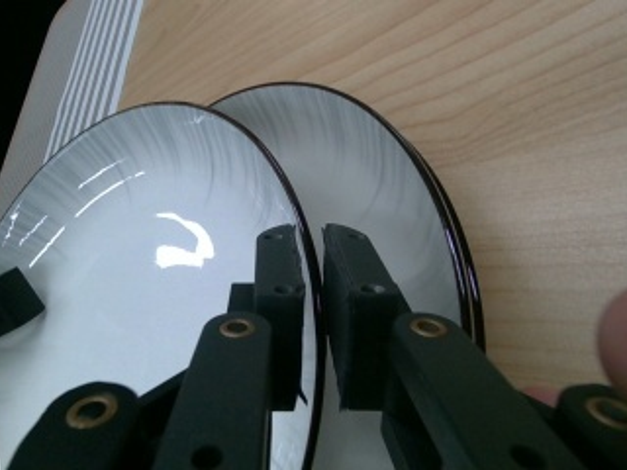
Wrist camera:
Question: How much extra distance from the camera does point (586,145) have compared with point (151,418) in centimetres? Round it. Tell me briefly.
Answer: 6 cm farther.

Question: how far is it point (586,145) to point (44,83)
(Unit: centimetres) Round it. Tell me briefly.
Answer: Looks like 61 cm.

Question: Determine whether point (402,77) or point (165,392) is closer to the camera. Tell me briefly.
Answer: Point (165,392).

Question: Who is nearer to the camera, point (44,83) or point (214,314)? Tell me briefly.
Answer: Pretty sure it's point (214,314).

